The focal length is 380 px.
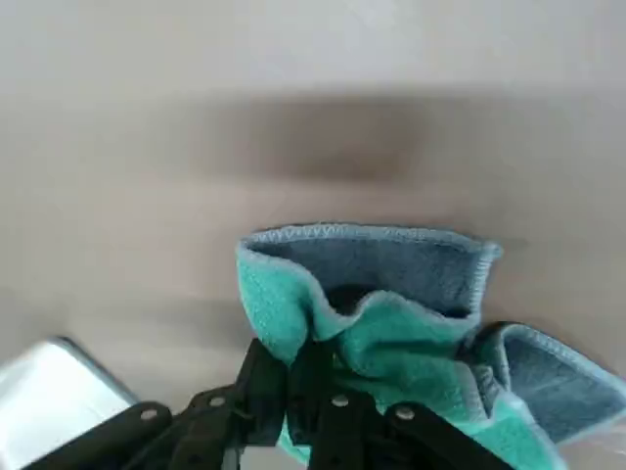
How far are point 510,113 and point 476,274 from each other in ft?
0.207

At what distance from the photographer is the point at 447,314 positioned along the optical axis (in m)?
0.162

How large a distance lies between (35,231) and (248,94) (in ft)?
0.428

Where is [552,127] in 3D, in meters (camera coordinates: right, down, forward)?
(0.081, -0.038, 0.129)

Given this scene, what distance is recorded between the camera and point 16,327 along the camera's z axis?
21.6 centimetres

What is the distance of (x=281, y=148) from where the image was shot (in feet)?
0.483

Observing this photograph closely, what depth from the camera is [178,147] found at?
0.504 ft

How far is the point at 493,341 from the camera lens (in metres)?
0.164

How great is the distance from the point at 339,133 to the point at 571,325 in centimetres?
12.8

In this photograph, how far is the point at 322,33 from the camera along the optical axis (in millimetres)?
128

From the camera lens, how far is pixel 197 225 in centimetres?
16.8

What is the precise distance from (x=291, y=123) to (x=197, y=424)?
0.104 m

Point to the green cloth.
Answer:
(401, 358)

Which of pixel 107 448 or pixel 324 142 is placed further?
pixel 324 142

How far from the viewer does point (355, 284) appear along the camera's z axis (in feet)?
0.533

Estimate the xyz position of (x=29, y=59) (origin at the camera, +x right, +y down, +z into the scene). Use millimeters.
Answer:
(-113, -71, 148)

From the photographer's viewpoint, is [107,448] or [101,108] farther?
[101,108]

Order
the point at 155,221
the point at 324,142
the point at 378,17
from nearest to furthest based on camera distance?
the point at 378,17 → the point at 324,142 → the point at 155,221
